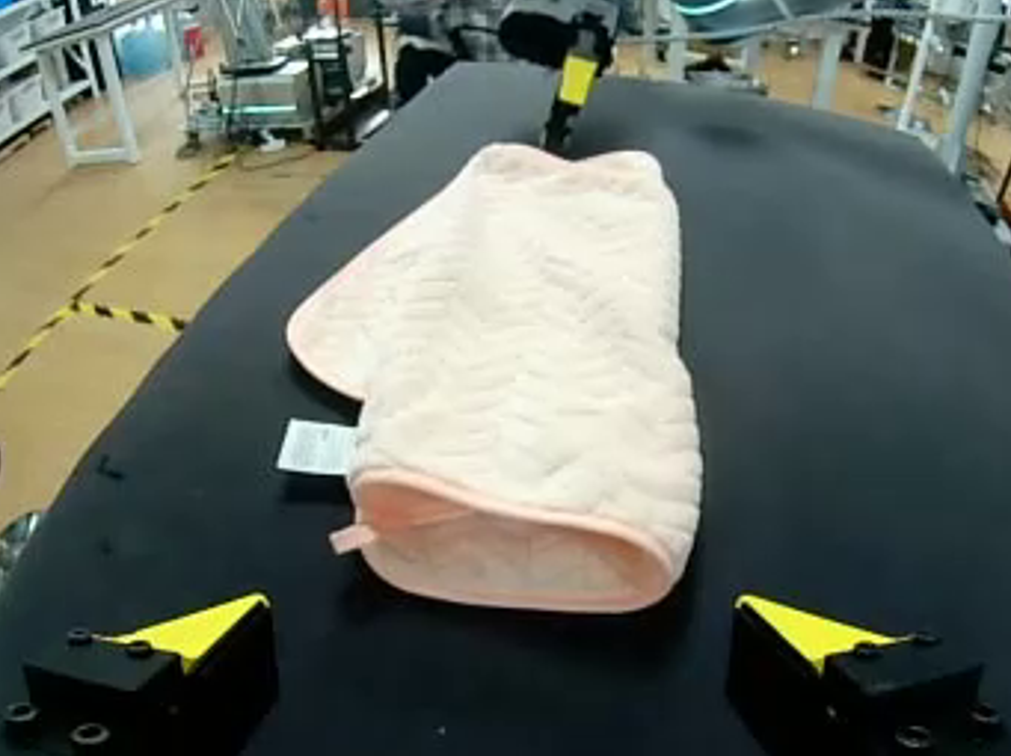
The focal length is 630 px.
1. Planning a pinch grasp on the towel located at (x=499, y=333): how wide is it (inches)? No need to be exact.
7
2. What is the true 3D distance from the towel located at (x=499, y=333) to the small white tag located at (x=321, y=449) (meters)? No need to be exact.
0.11
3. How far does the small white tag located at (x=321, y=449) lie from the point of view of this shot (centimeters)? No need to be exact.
31
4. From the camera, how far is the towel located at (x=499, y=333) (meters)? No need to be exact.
0.34
